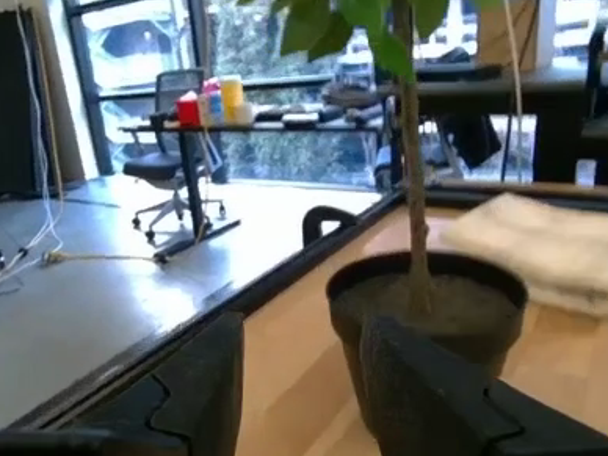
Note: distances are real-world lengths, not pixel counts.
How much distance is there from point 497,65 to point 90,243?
2.750 meters

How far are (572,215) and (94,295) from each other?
2.367m

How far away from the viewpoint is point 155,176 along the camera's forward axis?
10.096 ft

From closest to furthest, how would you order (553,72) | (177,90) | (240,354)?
1. (240,354)
2. (553,72)
3. (177,90)

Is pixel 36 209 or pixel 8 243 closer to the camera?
pixel 8 243

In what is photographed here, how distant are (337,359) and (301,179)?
3.465 metres

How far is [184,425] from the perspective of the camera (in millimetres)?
59

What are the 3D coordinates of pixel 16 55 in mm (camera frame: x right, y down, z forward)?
(-2377, -1426, 4030)

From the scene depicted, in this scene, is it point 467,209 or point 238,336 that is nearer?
point 238,336

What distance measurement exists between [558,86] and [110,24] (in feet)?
13.659

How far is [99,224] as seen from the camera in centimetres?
358.8

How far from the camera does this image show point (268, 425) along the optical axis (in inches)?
13.89

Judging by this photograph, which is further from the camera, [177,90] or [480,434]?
[177,90]

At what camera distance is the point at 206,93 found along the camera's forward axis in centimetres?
267.3

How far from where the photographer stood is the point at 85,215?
3.848 m

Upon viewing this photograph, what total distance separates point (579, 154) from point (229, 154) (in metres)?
3.327

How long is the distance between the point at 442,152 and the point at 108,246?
2167 millimetres

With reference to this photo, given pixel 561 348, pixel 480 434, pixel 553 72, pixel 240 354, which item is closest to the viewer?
pixel 480 434

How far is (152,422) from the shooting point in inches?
2.31

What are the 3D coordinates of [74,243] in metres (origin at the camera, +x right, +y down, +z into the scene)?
(-1.528, 0.104, 3.243)

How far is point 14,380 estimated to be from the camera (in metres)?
1.813

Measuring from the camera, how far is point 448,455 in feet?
0.226

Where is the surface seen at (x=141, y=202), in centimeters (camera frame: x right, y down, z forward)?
(-129.1, -19.8, 393.8)
